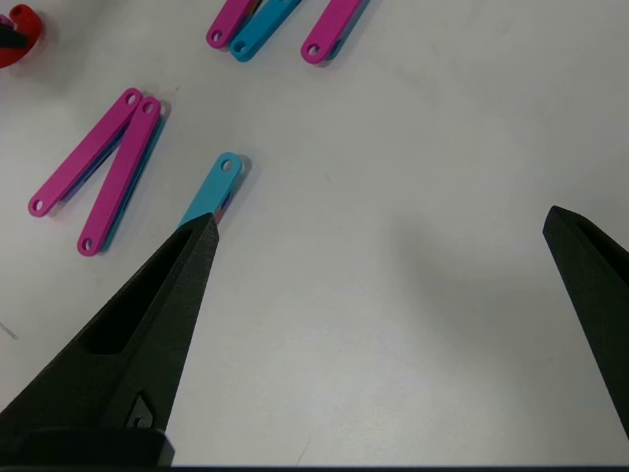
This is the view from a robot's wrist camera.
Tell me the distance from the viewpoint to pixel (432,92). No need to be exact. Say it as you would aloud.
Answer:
Twenty-seven centimetres
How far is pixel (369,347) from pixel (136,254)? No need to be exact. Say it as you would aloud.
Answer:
Nineteen centimetres
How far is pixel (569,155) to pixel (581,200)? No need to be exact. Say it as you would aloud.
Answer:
Three centimetres
